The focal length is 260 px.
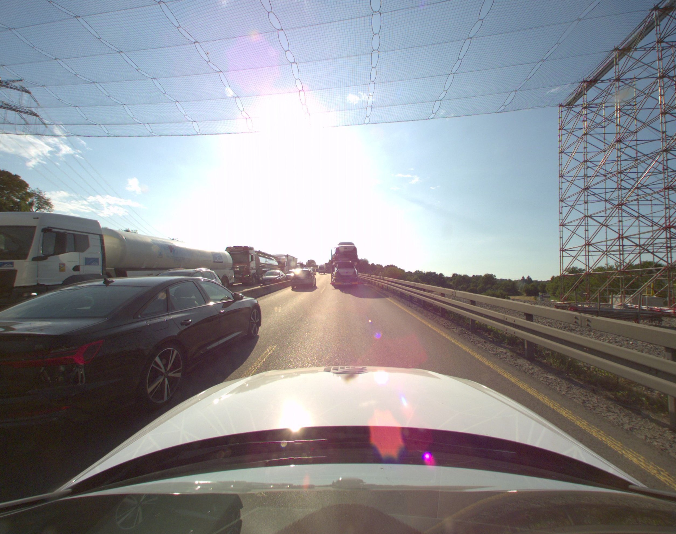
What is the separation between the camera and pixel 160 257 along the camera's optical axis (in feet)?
41.6

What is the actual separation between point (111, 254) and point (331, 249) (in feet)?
54.5

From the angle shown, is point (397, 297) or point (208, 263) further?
point (208, 263)

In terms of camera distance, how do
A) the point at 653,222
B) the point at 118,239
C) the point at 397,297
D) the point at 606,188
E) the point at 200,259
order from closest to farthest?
the point at 118,239 < the point at 397,297 < the point at 200,259 < the point at 653,222 < the point at 606,188

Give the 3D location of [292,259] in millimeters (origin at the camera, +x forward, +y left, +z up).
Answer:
(50455, 8634, 1411)

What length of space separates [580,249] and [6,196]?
433 feet

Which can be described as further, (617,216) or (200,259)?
(617,216)

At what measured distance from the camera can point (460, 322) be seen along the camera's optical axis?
721 centimetres

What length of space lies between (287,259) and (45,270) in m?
36.8

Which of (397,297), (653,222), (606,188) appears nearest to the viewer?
(397,297)

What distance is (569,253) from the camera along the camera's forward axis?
2051 centimetres

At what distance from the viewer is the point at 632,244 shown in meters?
17.6

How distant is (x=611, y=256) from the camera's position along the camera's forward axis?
58.2ft

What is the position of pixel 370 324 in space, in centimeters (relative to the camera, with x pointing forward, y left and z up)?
(711, -87, -154)

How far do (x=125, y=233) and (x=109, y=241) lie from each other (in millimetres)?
888

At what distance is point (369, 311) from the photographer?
372 inches

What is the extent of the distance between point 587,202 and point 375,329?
21.4 metres

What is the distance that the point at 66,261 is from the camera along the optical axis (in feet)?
26.8

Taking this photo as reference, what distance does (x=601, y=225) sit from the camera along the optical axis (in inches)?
799

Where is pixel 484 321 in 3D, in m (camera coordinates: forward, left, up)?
(5.29, -2.99, -1.09)

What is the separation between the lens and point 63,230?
812 centimetres

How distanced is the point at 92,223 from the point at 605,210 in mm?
27117
